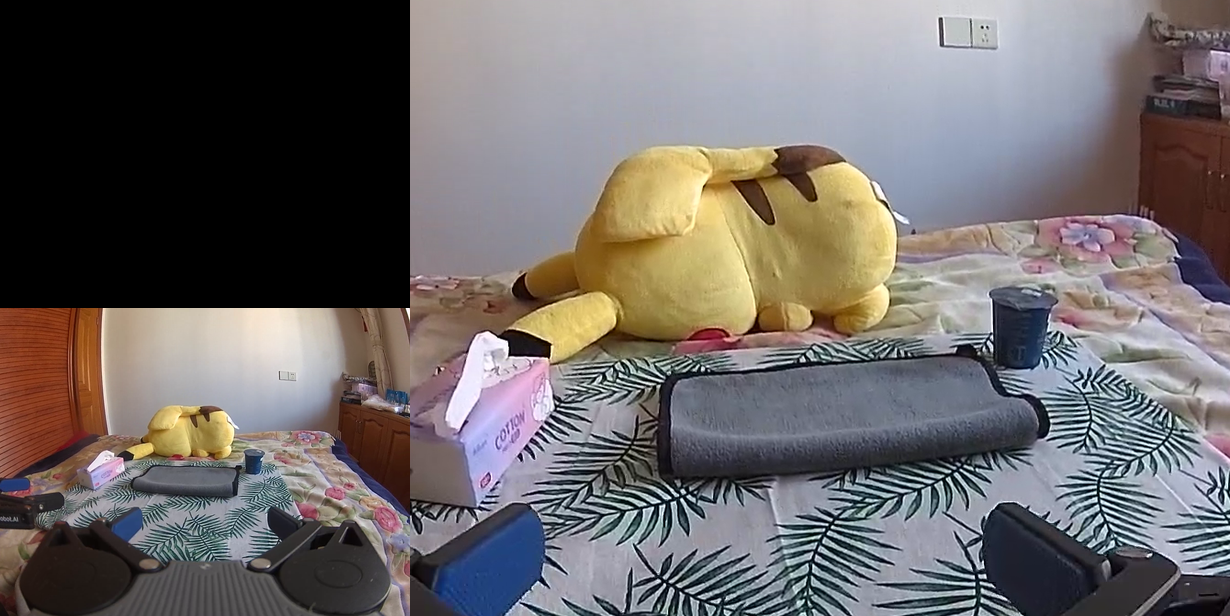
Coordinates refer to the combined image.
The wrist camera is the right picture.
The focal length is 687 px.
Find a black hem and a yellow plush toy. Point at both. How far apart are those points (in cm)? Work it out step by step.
Black hem: at (665, 431), depth ≈ 49.9 cm
Yellow plush toy: at (743, 252), depth ≈ 77.6 cm
Gap across the image ≈ 17.7 cm
Depth gap = 77.6 - 49.9 = 27.7 cm
Distance = √(gap across the image² + depth gap²) = √(17.7² + 27.7²) = 32.9 cm
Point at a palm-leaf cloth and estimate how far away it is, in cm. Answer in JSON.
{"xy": [762, 561], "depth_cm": 38.5}
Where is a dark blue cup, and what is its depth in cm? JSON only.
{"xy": [1021, 327], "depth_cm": 61.7}
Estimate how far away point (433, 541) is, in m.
0.400
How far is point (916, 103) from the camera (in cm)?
171.9
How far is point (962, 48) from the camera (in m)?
1.671
